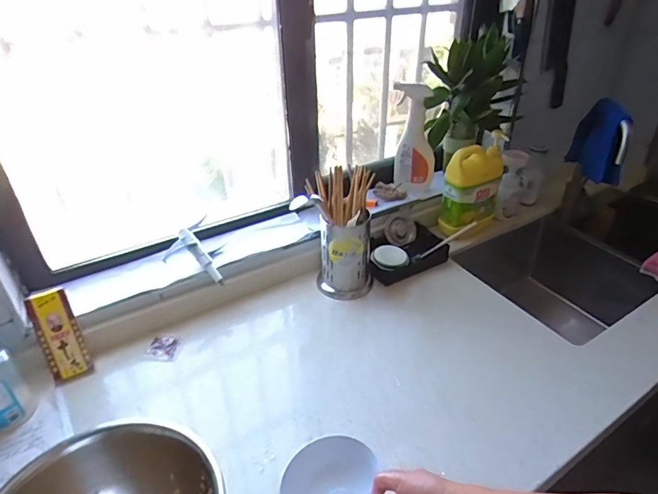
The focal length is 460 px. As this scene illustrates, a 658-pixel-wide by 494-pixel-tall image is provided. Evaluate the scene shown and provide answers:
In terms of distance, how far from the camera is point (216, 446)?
55.17 inches

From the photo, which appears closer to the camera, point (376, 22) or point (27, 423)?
point (27, 423)

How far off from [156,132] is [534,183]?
98.1 centimetres

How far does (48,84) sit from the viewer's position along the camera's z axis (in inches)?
37.68

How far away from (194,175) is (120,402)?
0.651m

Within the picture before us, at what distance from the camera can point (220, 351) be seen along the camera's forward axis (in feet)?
4.467

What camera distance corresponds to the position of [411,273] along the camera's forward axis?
1004mm

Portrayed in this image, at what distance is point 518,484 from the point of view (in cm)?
63.3

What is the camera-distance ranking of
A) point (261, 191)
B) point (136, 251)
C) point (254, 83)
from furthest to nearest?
1. point (261, 191)
2. point (254, 83)
3. point (136, 251)

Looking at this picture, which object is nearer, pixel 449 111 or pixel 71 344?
pixel 71 344

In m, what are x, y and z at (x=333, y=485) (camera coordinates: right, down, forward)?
(0.007, 0.294, 0.568)

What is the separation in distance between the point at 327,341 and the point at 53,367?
45.1 cm

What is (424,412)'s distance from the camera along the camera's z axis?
74.0cm

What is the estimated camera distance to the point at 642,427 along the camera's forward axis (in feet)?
3.802

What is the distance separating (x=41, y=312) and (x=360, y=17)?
0.895 m

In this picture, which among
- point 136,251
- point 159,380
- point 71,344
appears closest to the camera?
point 71,344

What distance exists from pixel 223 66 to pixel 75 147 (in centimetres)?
37.1

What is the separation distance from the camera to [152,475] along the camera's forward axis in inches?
24.11

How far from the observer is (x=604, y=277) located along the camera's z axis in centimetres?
130.7

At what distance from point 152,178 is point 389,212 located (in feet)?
1.913

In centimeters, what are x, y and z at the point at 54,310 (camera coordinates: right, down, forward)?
(-43.9, 10.3, 76.7)

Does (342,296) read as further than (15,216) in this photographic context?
Yes

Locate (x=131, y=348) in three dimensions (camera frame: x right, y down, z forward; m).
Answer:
(-0.356, 0.183, 0.853)
